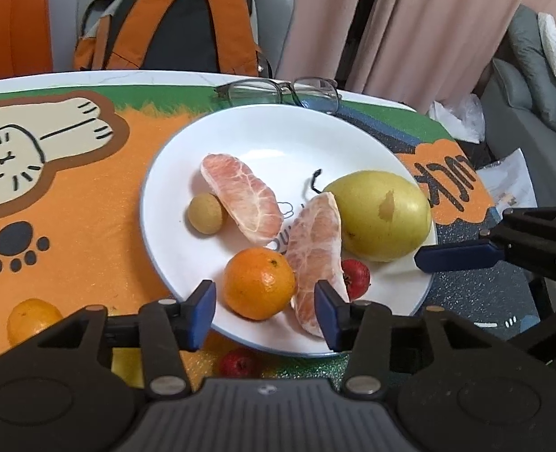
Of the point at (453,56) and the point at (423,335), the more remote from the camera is the point at (453,56).
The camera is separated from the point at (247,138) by 26.4 cm.
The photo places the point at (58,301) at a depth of 18.2 cm.
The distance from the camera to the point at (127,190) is 24.3 cm.
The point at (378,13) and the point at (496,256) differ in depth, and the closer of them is the point at (496,256).
